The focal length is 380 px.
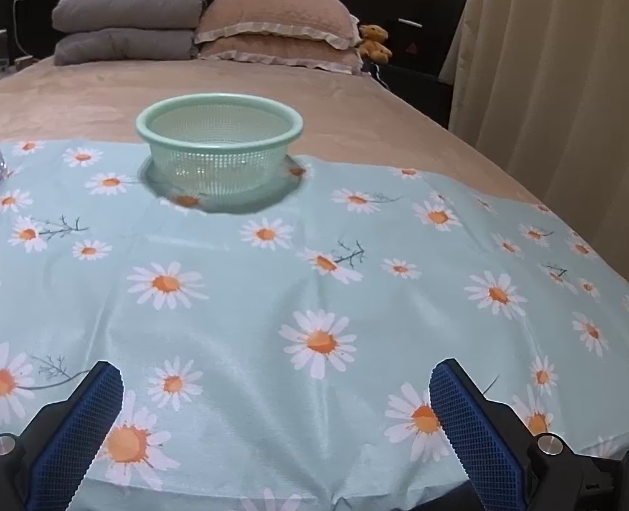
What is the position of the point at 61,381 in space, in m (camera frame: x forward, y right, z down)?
(0.209, -0.169, 0.087)

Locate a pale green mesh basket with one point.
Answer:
(218,147)

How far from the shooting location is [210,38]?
52.89 inches

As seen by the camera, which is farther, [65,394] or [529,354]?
[529,354]

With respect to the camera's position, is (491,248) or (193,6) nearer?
(491,248)

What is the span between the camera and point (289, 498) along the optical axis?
197mm

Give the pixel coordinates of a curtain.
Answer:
[614, 60]

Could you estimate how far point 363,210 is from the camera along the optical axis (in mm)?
451

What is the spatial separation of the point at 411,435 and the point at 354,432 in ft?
0.135

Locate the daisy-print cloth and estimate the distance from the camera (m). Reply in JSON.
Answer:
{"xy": [273, 290], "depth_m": 0.320}

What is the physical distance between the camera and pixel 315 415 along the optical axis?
0.782ft

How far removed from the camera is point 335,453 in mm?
221

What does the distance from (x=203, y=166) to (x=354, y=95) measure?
82.1 cm

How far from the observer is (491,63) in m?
1.415

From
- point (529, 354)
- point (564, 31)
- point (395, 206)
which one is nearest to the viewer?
point (529, 354)

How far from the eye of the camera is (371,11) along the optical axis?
1686 millimetres

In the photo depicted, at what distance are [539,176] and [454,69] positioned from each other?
872mm

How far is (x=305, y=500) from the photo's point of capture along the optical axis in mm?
198

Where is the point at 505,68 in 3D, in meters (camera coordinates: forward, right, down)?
(1.323, 0.818, -0.769)
